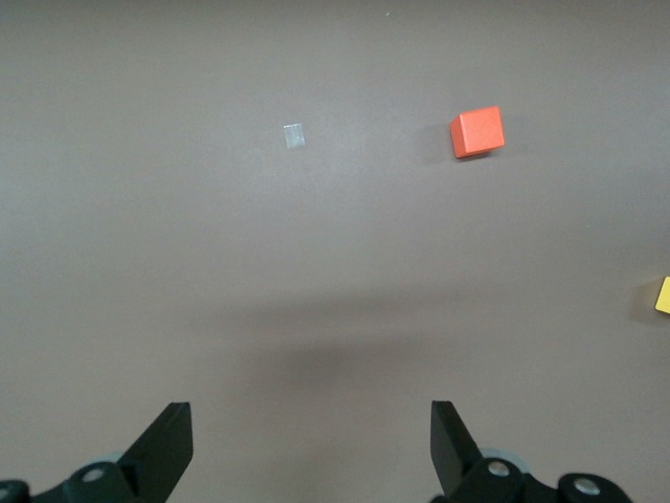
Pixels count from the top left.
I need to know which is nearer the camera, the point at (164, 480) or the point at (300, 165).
The point at (164, 480)

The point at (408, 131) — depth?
Around 54.5 cm

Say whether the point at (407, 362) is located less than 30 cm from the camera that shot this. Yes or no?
No

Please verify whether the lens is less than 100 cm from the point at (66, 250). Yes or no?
Yes

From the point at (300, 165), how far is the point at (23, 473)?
Around 60.3 cm

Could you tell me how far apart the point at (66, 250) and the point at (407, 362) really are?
Around 50.3 cm

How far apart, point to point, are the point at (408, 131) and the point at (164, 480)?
Around 50.3 cm

